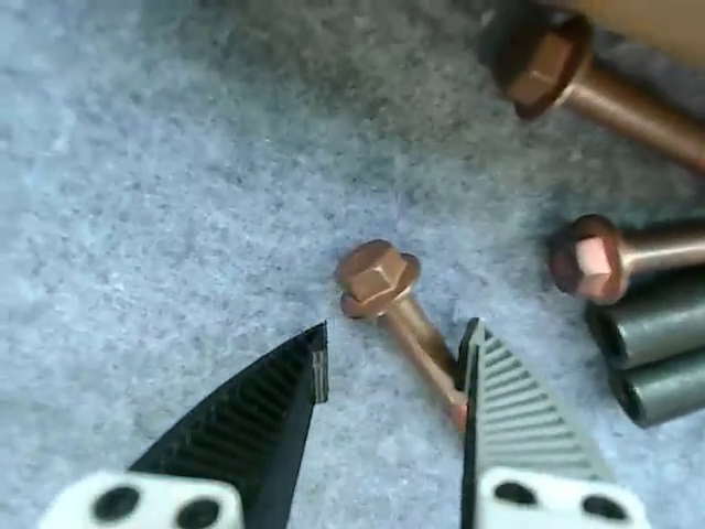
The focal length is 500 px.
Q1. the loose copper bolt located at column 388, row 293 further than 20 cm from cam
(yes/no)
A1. no

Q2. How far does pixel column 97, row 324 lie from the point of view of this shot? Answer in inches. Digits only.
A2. 4.7

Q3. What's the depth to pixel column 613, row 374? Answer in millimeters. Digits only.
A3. 126

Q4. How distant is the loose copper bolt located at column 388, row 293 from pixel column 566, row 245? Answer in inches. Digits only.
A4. 1.6

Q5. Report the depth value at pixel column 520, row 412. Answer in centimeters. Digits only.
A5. 9.4

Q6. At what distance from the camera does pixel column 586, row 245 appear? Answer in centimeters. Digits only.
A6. 10.4

